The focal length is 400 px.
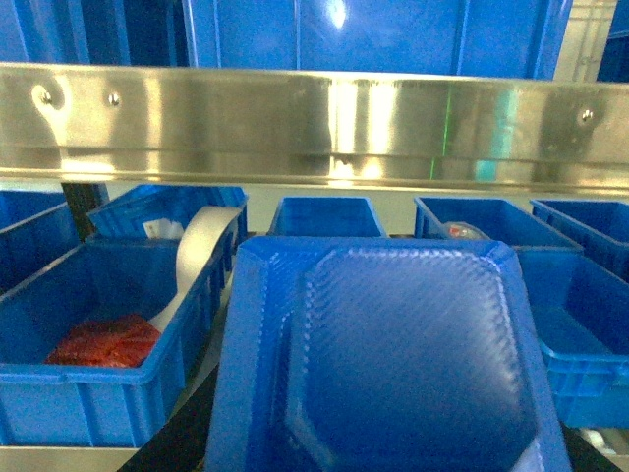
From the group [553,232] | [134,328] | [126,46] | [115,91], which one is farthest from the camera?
[553,232]

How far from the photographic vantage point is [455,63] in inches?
12.82

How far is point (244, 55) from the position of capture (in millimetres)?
322

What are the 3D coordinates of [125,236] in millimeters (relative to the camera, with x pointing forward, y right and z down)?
(1005, -502, -25)

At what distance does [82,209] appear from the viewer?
1.02 meters

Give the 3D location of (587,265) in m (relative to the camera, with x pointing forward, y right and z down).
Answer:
(0.973, 0.650, 0.048)

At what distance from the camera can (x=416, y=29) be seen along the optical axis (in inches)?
12.42

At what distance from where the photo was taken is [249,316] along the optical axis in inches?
2.71

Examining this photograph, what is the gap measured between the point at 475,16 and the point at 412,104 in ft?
0.27

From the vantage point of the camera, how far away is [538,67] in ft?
1.09

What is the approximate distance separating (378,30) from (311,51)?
5.6cm

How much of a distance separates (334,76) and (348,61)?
0.104ft

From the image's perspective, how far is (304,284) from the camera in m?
0.07

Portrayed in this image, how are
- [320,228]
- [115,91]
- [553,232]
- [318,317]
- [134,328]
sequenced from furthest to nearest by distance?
[320,228]
[553,232]
[134,328]
[115,91]
[318,317]

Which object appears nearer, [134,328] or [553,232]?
[134,328]

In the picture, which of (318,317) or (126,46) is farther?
(126,46)

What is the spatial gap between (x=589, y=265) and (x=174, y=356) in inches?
37.77

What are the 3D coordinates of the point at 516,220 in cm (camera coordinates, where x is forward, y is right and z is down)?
(134.1, 65.4, -8.7)

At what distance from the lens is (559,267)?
100.6 centimetres

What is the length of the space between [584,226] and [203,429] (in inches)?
52.73

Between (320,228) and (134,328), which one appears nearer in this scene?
(134,328)

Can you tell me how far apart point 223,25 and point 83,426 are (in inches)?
22.89

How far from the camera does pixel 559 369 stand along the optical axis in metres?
0.64
